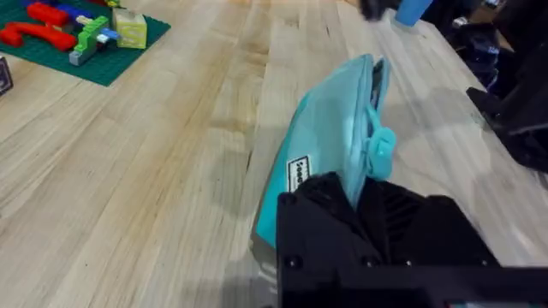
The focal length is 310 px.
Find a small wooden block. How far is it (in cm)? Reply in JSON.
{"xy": [130, 22], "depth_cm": 32.6}
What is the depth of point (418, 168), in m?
0.36
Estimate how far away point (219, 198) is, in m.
0.25
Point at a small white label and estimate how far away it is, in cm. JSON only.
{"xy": [300, 165], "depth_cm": 21.2}
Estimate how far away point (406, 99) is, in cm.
48.3
